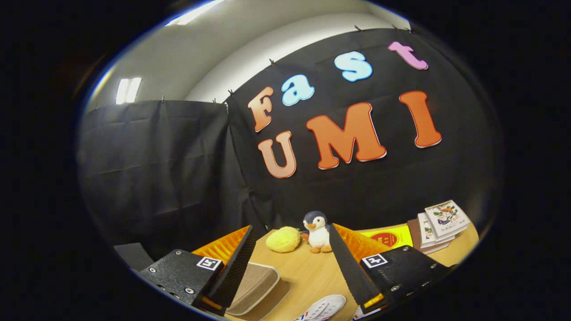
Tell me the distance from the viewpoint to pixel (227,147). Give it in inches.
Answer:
Roughly 49.5 in.
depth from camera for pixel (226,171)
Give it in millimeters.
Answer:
It's 1184 mm away.
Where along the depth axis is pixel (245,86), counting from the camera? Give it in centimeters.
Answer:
Close to 118.6 cm.
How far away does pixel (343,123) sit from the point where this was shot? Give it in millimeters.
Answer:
It's roughly 698 mm from the lens.
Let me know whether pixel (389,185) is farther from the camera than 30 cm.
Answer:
Yep.
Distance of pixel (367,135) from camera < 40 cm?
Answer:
Nope.
